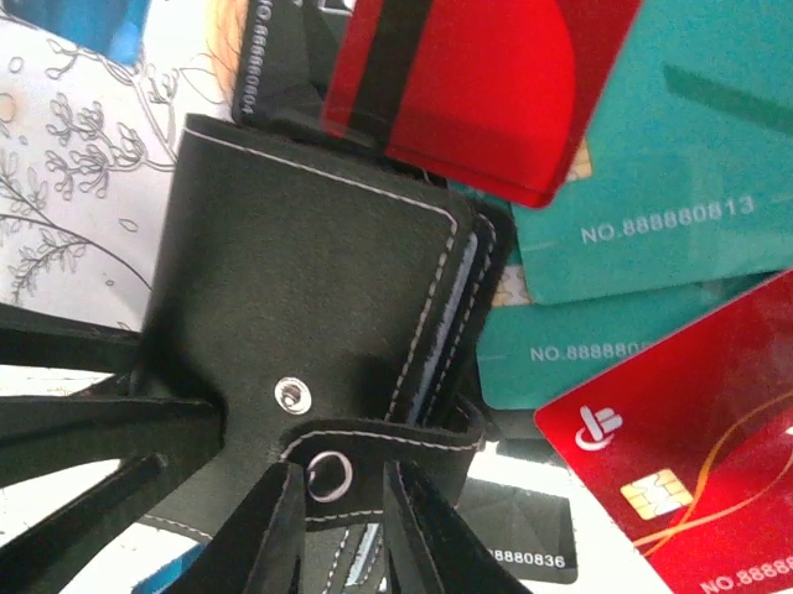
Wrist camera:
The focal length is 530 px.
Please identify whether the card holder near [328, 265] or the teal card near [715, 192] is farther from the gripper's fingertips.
the teal card

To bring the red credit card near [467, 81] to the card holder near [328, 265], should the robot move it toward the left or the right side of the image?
left

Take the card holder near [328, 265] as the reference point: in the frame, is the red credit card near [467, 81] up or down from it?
up

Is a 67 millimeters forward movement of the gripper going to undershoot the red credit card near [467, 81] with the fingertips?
no

